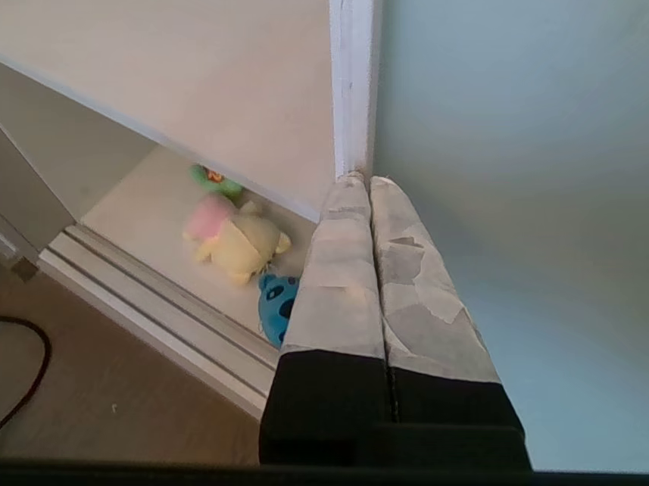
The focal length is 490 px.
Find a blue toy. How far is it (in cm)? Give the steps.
Location: (278, 286)
Opposite edges: (271, 342), (279, 277)
Size in pixels = sqrt((279 - 271)**2 + (342 - 277)**2) = 65 px
Actual size ~ 10.2 cm
Depth = focal length * actual size / size in pixels = 490 * 10.2 / 65 = 76.9 cm
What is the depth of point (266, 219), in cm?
88.3
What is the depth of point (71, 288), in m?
0.930
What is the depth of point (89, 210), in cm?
98.0
